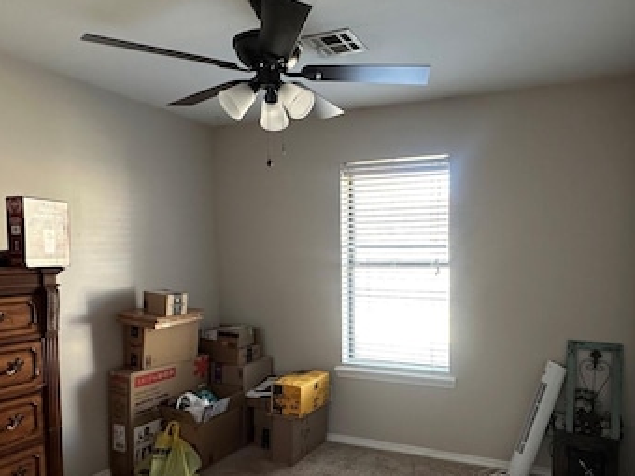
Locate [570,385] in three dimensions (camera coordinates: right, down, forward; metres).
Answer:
(1.65, 0.96, 2.74)

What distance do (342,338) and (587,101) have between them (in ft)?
7.73

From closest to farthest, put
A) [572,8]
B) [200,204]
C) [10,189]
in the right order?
[572,8], [10,189], [200,204]

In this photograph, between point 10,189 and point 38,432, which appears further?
point 10,189

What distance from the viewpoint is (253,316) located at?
12.9 feet

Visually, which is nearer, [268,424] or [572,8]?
[572,8]

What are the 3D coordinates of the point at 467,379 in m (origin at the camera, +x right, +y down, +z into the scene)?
(1.08, 1.01, 3.09)

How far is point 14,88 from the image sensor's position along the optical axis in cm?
287

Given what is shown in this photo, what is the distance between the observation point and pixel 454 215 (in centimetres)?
318

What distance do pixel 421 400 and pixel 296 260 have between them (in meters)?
1.47

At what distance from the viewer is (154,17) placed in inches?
91.9

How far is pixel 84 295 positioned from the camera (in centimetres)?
311

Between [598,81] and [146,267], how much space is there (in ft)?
10.8

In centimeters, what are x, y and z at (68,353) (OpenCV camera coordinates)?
(-150, 74, 299)

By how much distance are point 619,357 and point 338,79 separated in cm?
235

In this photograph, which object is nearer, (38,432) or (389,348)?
(38,432)

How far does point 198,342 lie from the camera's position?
3.67 metres

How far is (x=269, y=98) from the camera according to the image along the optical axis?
2197 millimetres

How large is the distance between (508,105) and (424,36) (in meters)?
1.02

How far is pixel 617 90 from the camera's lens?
273 cm

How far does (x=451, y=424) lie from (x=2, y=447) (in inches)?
101

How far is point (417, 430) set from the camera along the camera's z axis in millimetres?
3238

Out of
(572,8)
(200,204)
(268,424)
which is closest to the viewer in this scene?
(572,8)
